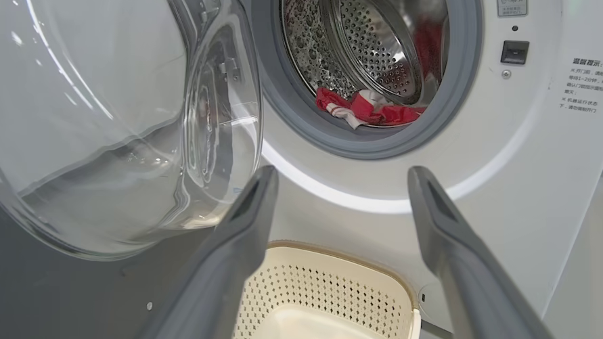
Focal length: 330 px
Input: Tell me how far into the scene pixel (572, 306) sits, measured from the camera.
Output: 532 millimetres
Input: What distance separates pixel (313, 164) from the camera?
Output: 517 millimetres
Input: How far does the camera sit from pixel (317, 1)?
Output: 726 millimetres
